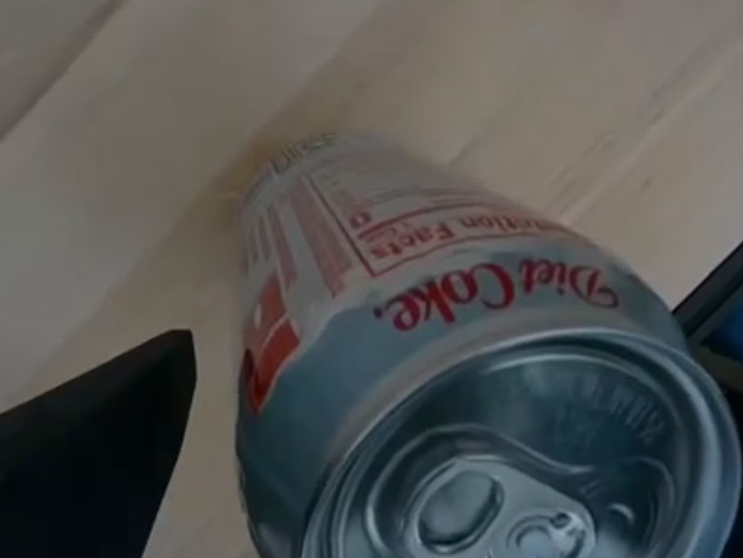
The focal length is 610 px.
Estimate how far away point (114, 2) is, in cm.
15.2
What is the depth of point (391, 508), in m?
0.07
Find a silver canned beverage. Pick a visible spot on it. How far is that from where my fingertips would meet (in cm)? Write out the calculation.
Where the fingertips would meet: at (426, 364), depth: about 11.0 cm
Silver canned beverage: at (488, 445), depth: about 6.7 cm
Ahead = object depth - fingertip depth = 6.7 - 11.0 = -4.3 cm
Right of the fingertips: about 0.3 cm
Down from the fingertips: about 0.2 cm
Straight-line distance = sqrt(ahead^2 + right^2 + down^2) = sqrt((-4.3)^2 + 0.3^2 + 0.2^2) = 4.3 cm
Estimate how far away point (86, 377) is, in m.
0.08
